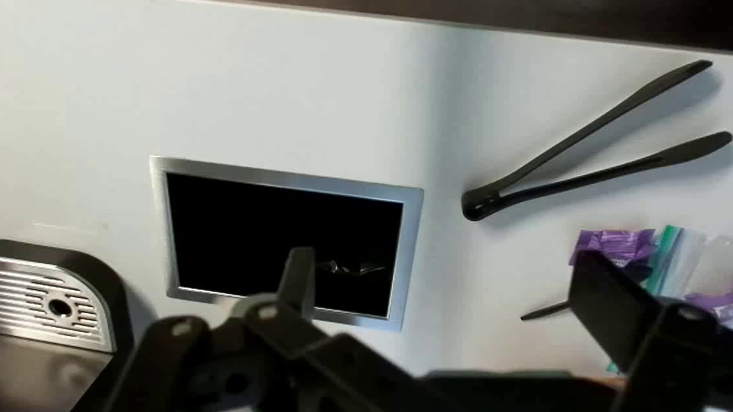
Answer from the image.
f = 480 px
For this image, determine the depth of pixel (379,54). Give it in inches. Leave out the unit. 16.9
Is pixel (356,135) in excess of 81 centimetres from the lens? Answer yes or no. no
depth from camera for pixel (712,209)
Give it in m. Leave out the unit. 0.458
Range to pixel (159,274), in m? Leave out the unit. 0.573
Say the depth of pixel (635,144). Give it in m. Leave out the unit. 0.440
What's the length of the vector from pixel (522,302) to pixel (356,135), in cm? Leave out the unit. 25.8
